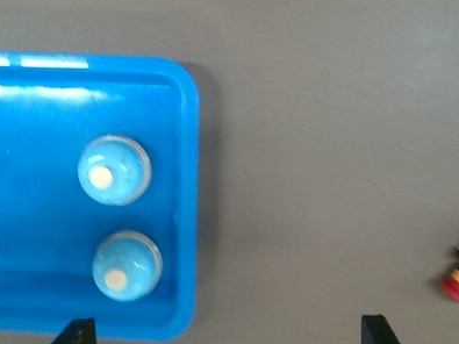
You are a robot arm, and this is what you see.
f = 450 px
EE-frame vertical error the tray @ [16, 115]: up: 7 centimeters
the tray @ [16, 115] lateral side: left
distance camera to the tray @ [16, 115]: 43 centimeters
